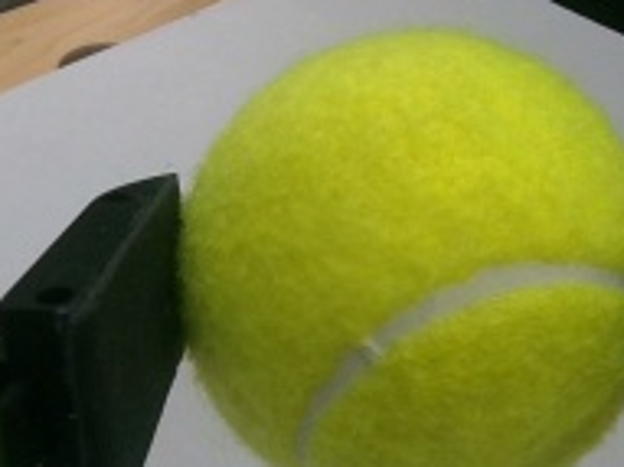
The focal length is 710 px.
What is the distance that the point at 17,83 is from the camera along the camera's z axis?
40.9 cm

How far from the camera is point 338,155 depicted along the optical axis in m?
0.07

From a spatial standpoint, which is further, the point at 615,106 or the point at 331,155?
the point at 615,106

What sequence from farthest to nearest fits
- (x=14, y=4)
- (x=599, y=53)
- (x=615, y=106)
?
(x=14, y=4)
(x=599, y=53)
(x=615, y=106)

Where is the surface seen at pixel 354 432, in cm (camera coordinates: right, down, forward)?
(0.4, 2.0, 7.0)

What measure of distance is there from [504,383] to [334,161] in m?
0.03

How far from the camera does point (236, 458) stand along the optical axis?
0.23 metres

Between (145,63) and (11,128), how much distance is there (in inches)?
3.20

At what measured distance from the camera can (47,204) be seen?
0.31m

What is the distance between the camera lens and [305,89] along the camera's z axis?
0.253 ft

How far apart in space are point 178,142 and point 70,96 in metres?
0.07

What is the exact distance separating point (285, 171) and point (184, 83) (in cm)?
32.4

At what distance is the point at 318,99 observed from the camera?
75 millimetres

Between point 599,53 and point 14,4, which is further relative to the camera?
point 14,4

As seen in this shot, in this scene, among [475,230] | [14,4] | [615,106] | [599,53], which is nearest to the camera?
[475,230]

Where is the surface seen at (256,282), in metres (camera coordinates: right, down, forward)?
(-0.005, 0.005, 0.072)

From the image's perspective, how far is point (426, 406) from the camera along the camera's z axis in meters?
0.07

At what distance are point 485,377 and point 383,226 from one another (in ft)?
0.06

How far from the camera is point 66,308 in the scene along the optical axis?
7.2 cm

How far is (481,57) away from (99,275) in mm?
48

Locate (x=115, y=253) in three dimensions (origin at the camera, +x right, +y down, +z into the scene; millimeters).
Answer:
(-22, 2, 82)

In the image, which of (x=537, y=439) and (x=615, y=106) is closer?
(x=537, y=439)

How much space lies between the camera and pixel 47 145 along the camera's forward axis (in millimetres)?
337
